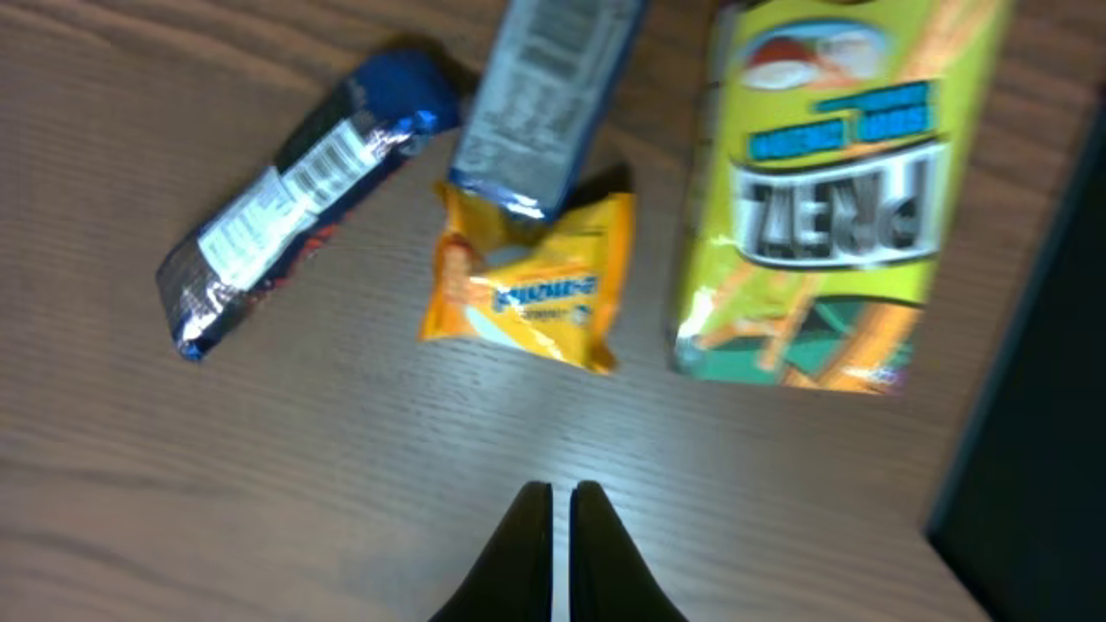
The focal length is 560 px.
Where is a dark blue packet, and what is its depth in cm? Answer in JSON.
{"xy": [296, 190], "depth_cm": 18.4}
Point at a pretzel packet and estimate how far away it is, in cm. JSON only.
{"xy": [837, 190], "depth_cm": 17.0}
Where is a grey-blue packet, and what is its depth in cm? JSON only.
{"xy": [545, 95], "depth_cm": 17.5}
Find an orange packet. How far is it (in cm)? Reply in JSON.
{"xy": [526, 287], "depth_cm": 18.4}
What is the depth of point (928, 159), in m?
0.167
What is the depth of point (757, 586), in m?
0.258
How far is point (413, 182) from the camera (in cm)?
20.9
